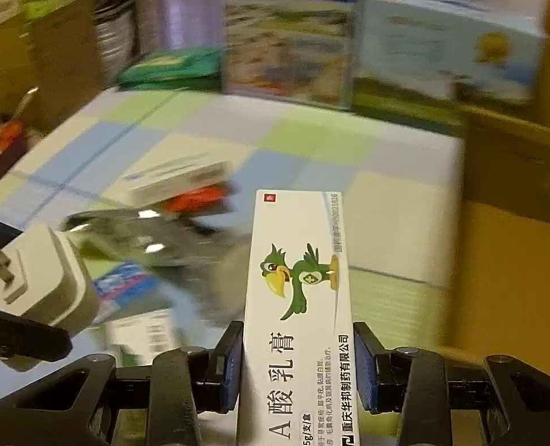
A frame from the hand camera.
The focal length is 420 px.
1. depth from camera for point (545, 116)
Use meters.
0.667 meters.
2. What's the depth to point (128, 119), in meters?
0.670 meters.
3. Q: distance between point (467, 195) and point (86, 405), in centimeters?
52.3 centimeters.
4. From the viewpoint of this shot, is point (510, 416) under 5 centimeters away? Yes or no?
No.
